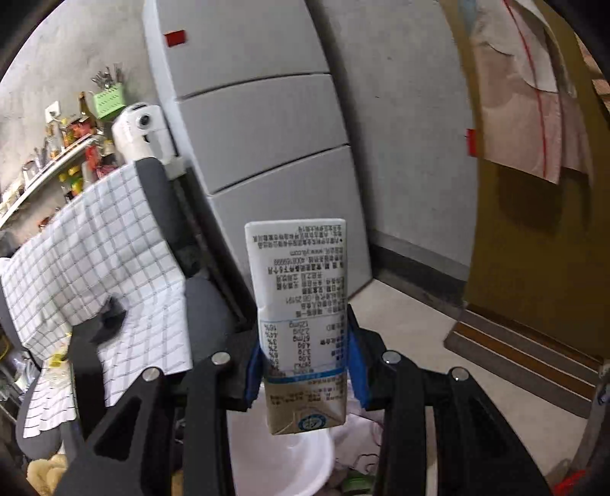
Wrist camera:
depth reading for the point at (464, 182): 554mm
milk box position in the image: (301, 305)
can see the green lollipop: No
